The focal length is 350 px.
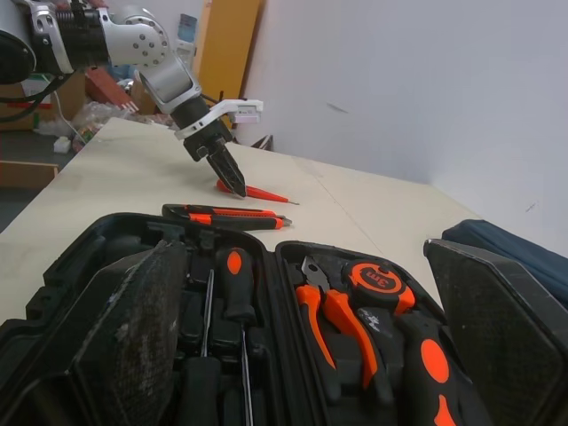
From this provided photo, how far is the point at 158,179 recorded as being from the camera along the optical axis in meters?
0.44

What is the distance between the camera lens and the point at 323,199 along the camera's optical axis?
57.1 cm

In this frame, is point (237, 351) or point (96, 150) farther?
point (96, 150)

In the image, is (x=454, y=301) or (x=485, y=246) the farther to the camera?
(x=485, y=246)

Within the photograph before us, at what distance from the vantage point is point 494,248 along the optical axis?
16.92 inches

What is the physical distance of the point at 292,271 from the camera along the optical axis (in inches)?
11.76

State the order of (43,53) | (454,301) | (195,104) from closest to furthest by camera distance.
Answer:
(454,301) → (43,53) → (195,104)

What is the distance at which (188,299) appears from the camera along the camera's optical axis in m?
0.23

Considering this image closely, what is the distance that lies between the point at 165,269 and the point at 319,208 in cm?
45.7

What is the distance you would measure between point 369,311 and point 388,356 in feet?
0.15

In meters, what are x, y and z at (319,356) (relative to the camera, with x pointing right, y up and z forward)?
(0.022, -0.086, 0.211)

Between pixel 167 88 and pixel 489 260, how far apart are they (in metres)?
0.41

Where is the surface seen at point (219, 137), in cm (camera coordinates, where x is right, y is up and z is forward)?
(-8.1, 9.8, 43.9)

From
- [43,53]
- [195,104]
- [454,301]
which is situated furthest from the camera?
[195,104]

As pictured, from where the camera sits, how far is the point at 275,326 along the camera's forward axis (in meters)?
0.22

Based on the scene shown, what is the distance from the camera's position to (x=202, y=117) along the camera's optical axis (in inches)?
16.83

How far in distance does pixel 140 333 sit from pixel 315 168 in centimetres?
68.5

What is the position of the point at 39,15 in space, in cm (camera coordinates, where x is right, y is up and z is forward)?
(-22.9, 18.7, 32.5)

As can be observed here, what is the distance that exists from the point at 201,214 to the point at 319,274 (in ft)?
0.47

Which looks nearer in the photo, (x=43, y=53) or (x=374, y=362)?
(x=374, y=362)

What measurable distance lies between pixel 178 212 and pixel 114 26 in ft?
0.67

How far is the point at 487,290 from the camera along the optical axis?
71mm

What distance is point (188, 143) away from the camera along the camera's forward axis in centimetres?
44.1
